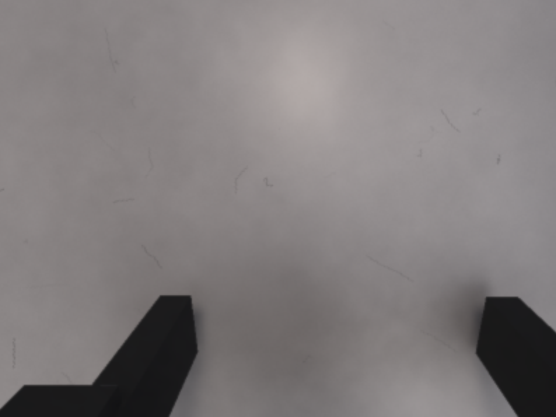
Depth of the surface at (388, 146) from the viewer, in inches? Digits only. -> 5.0
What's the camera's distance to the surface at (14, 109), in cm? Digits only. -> 14.6
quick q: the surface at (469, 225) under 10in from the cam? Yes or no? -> yes
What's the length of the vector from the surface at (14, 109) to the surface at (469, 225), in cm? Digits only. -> 18.9
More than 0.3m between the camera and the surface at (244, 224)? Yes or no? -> no
